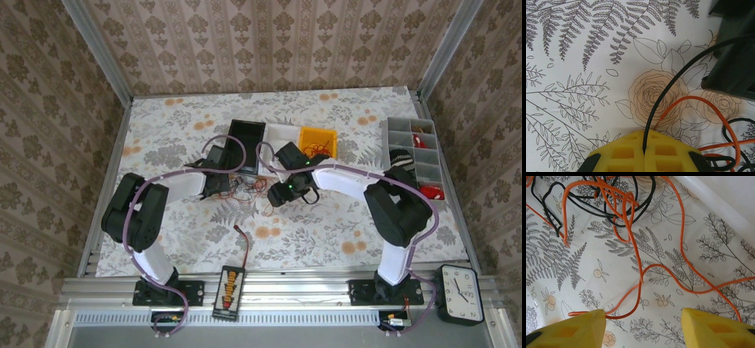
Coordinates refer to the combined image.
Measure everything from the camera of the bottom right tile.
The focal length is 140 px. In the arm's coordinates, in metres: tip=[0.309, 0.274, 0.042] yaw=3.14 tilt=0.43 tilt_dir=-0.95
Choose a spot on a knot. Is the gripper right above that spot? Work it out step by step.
Knot: at (615, 197)
Spot straight below the gripper: (651, 300)
Error right in the image ≈ -0.028 m
Error up in the image ≈ 0.087 m
Image right, in the arm's axes = (cos(yaw), sin(yaw)) = (cos(3.14), sin(3.14)) = (-1.000, 0.002)
Image up, in the arm's axes = (-sin(yaw), cos(yaw)) = (-0.002, -1.000)
Move = error right × image right + error up × image up = -0.028 × (-1.000, 0.002) + 0.087 × (-0.002, -1.000) = (0.028, -0.087) m
Target = tip + move = (0.309, 0.274) + (0.028, -0.087) = (0.337, 0.187) m
Distance to move = √(0.028² + (-0.087)²) = 0.091 m
Lined up (within 0.02 m)? 0.091 ≥ 0.02, so no
